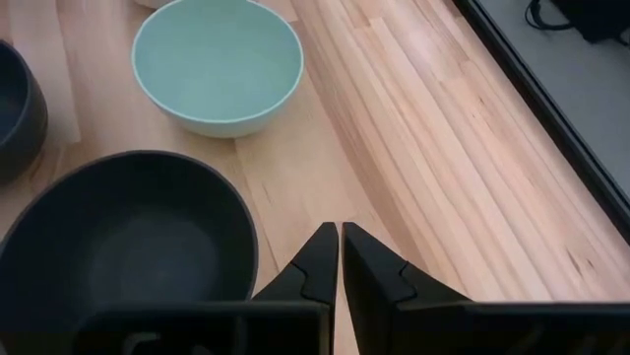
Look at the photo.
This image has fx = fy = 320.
If the robot picked up the mint green bowl @ [218, 55], it would carry it to the black bowl @ [16, 132] by moving it to the left in the frame.
the mint green bowl @ [218, 55] is the destination; in depth from the camera, the black bowl @ [16, 132] goes farther
